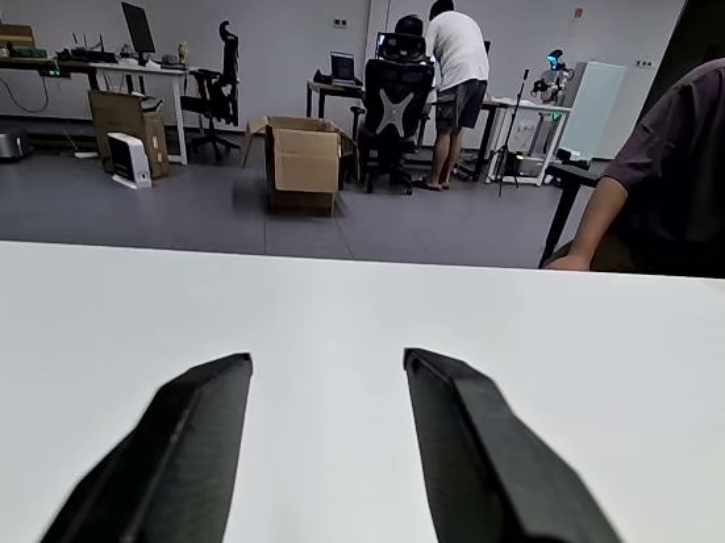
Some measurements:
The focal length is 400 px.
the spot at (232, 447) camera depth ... 8 cm
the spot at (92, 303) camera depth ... 30 cm
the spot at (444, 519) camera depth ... 7 cm
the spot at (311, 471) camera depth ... 19 cm
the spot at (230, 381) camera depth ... 8 cm
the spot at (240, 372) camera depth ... 9 cm
